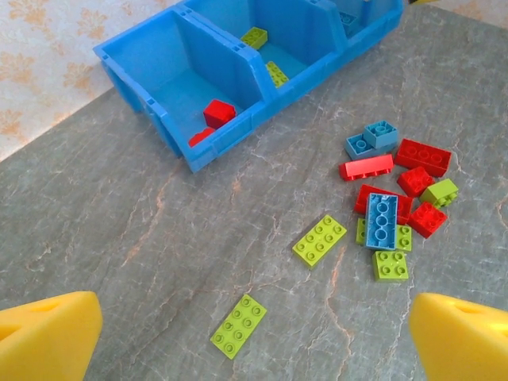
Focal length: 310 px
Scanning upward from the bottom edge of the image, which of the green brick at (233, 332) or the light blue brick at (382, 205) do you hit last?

The light blue brick.

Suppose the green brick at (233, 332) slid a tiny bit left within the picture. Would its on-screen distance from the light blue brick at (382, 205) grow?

Yes.

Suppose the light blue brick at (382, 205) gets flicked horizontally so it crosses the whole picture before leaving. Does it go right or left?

Left.

